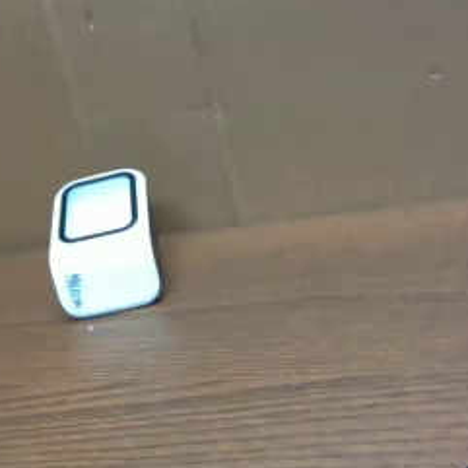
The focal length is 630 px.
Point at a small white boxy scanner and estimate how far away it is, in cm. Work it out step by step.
Location: (101, 253)
Edges: (49, 252), (153, 235)
Apparent span = sqrt((153 - 49)^2 + (252 - 235)^2) = 105 px
Actual span: about 9.1 cm
Depth = focal length * actual span / apparent span = 630 * 9.1 / 105 = 54.6 cm
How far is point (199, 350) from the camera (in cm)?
46.6
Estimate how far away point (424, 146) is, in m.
0.566
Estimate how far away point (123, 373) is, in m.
0.464
